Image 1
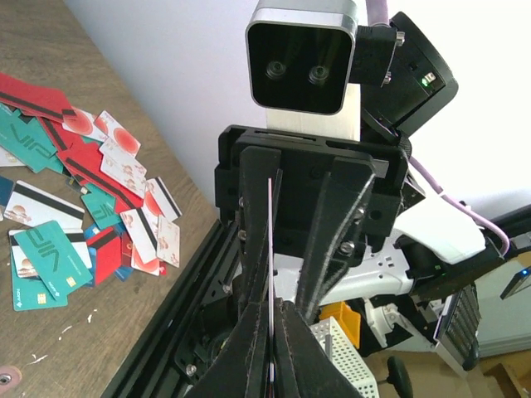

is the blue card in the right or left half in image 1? left
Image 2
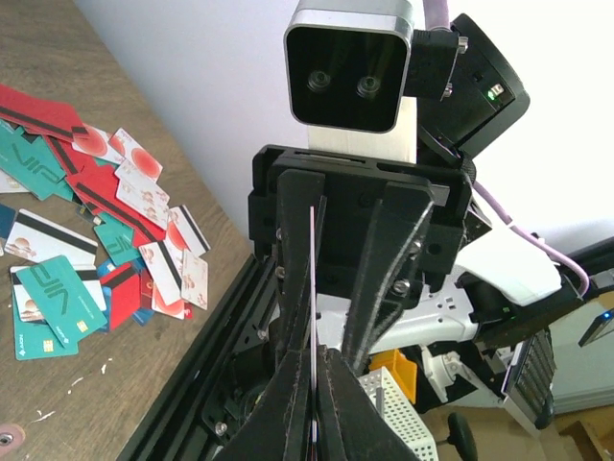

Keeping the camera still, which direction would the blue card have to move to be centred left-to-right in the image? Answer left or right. right
